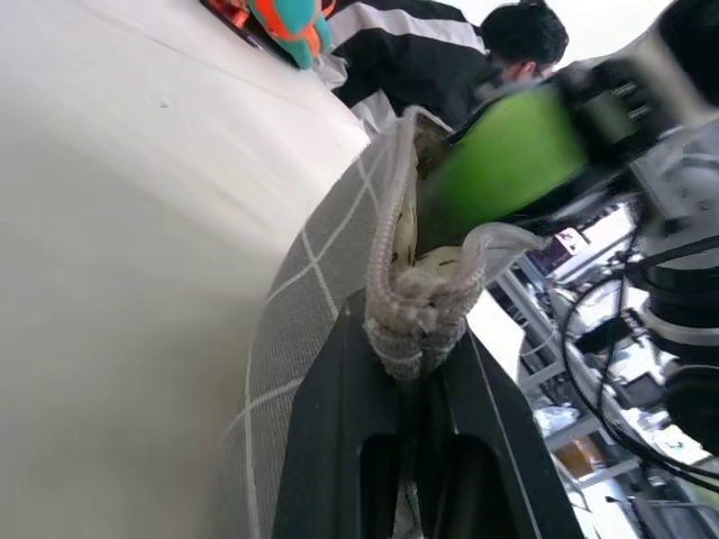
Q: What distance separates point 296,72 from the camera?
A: 61.2 cm
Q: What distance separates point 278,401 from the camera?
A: 10.3 cm
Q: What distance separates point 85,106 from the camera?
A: 21.0 cm
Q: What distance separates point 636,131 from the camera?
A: 14.7 cm
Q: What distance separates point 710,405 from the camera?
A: 28.3 cm
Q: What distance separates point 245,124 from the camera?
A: 34.5 cm
